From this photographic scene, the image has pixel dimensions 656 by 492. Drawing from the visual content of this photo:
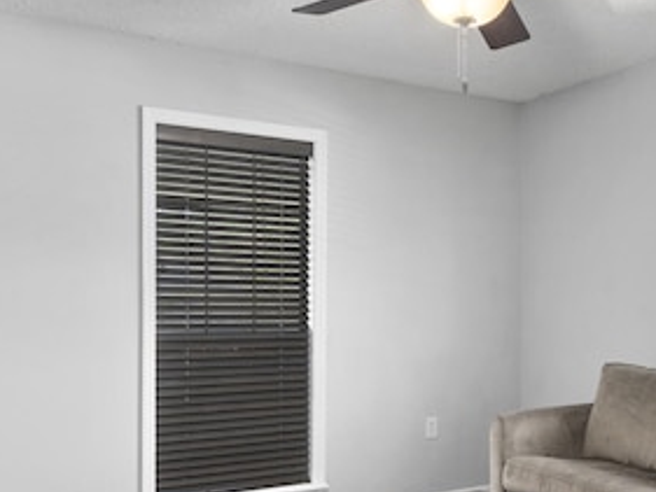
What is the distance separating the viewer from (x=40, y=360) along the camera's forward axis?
3897 mm

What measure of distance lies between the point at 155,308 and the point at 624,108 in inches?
103

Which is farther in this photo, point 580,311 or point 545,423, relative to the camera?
point 580,311

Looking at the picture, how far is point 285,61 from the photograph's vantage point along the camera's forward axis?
4436mm

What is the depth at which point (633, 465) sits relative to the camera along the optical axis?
11.2 feet

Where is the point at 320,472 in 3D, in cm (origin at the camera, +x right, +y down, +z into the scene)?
(-3, 122, 439)

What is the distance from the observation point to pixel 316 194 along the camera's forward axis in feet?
14.7

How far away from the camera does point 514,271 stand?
16.5 feet

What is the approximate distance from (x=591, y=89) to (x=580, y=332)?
1372 mm

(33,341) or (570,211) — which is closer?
(33,341)

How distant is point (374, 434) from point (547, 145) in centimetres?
199

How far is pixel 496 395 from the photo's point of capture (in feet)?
16.2

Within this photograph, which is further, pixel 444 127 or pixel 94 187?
pixel 444 127

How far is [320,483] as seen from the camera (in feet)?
14.4

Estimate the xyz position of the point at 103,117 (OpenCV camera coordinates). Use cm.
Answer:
(-100, -58, 406)

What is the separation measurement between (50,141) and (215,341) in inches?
46.9

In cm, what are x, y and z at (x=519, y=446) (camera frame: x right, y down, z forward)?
(88, 93, 365)

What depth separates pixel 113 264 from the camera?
4044mm

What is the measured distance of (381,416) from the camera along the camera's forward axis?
4.60 metres

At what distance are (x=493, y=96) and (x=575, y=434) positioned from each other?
7.18ft

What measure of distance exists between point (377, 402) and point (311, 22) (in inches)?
80.8
